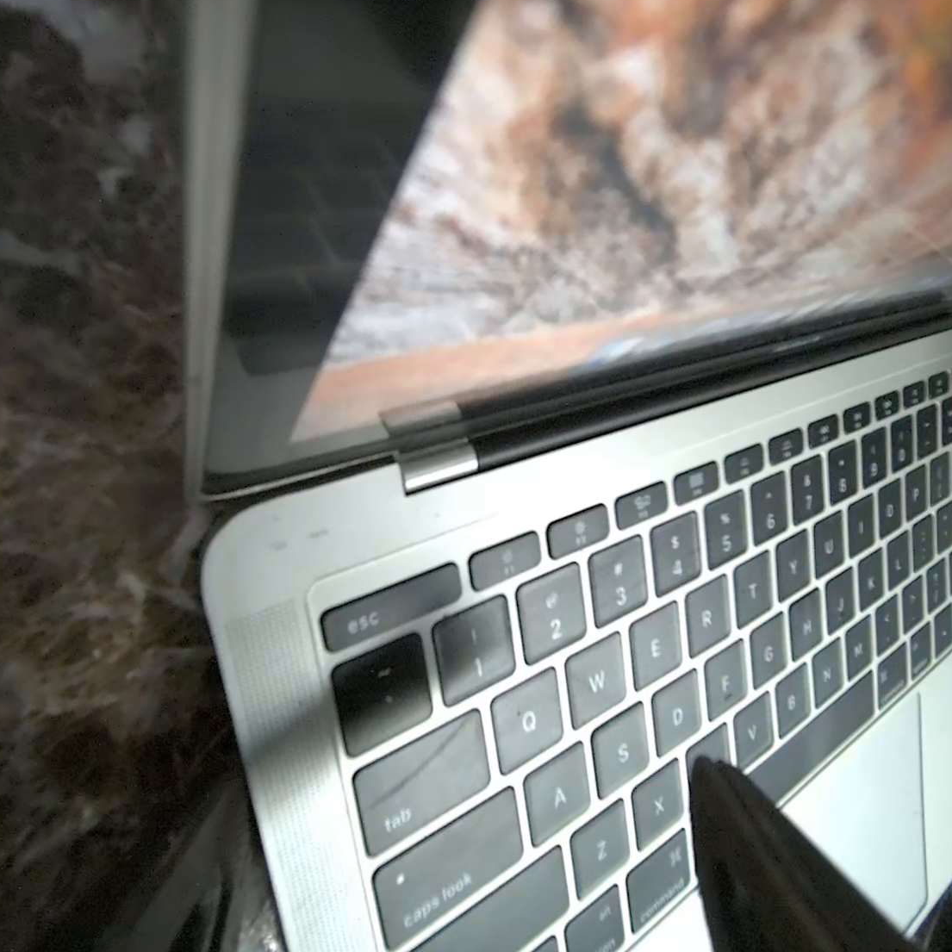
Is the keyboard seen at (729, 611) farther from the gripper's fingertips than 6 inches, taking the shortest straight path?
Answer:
No.
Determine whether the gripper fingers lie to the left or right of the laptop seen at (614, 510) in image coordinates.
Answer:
left
